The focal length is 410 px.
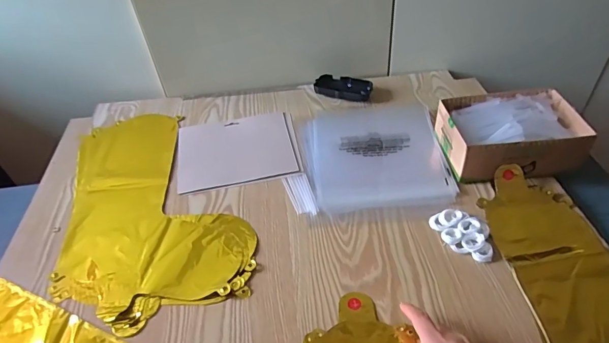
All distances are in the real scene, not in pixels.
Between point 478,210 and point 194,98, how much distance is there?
57.8 cm

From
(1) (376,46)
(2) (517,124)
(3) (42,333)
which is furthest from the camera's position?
(1) (376,46)

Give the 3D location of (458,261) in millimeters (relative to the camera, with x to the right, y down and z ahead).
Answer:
(195, 114, 516)

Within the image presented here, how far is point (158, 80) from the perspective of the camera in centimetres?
82.0

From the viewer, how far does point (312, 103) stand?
0.79 metres

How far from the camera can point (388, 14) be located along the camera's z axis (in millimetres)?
784

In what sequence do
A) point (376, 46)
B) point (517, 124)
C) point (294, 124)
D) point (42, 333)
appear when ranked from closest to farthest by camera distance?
1. point (42, 333)
2. point (517, 124)
3. point (294, 124)
4. point (376, 46)

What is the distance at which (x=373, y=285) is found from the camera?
1.642 ft

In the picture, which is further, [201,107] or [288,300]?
[201,107]

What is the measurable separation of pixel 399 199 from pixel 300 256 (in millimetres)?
173

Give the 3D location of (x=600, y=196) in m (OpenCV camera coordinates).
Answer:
(0.437, 0.037, 0.601)

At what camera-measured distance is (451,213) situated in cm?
55.8

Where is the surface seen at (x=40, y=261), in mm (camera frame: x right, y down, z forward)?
(-367, 125, 566)

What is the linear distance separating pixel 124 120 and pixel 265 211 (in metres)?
0.38

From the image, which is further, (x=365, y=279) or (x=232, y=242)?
(x=232, y=242)

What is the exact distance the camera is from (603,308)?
0.46 meters

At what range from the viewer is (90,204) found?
637 mm

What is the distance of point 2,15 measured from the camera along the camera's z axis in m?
0.77

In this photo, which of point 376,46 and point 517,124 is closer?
point 517,124

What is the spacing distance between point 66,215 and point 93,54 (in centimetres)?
35.4

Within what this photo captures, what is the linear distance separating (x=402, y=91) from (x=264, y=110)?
0.28 m

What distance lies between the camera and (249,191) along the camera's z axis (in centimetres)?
63.3

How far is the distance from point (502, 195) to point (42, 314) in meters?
0.62
